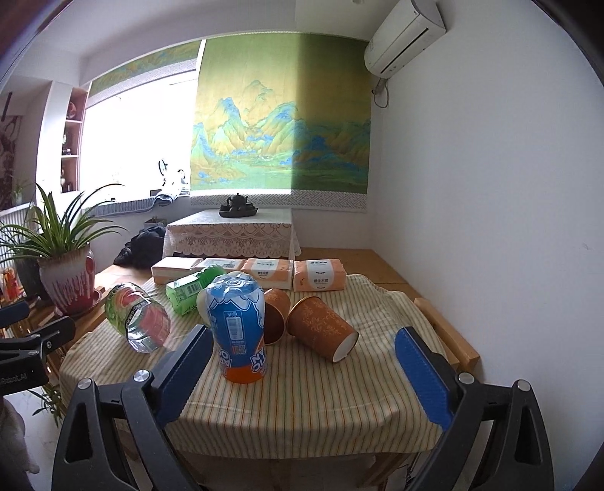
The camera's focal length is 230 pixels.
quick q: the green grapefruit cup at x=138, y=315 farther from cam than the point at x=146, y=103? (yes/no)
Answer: no
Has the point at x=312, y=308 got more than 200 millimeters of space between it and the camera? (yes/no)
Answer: yes
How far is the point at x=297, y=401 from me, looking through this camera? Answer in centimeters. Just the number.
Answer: 23.8
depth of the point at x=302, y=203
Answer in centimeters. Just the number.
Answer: 184.7
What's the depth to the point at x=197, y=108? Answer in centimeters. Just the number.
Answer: 150.5
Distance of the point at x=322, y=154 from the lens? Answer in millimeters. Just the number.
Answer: 1717
